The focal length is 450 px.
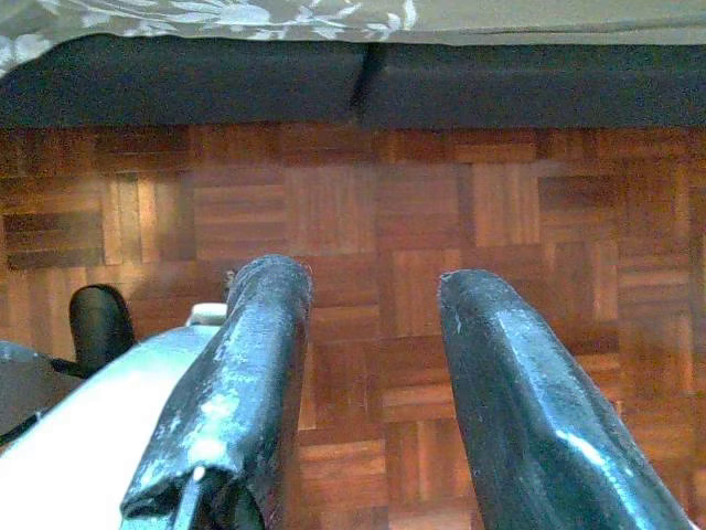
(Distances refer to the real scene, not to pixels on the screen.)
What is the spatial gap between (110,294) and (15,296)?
13.4 centimetres

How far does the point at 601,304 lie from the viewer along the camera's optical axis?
2.467 ft

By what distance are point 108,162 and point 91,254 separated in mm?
136

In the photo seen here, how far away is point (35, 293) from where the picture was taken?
0.629 metres

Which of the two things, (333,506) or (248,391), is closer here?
(248,391)

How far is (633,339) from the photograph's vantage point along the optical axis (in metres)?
0.760

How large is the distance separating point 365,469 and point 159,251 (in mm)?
475

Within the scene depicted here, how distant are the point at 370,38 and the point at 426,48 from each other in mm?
67

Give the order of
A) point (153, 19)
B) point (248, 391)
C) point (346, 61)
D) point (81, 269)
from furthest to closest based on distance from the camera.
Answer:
point (81, 269)
point (346, 61)
point (153, 19)
point (248, 391)

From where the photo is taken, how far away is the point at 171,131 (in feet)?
2.123

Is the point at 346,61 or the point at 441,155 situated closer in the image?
the point at 346,61

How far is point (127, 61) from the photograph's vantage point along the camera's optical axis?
1.403ft

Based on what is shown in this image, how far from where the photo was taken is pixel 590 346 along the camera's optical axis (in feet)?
2.472

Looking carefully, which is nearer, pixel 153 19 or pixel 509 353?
pixel 509 353

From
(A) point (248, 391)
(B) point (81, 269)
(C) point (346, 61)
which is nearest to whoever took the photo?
(A) point (248, 391)

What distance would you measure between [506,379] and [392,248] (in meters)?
0.639

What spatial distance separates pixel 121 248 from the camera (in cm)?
64.7

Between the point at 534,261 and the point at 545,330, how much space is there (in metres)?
0.722

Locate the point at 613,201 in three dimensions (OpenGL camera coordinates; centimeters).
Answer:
(45.6, 10.1, -74.4)

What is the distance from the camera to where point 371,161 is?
2.255ft

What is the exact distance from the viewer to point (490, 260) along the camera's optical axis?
724mm

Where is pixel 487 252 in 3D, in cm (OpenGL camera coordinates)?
(22.8, 1.4, -72.2)

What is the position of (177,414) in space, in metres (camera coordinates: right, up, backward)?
(-0.022, -0.020, -0.056)
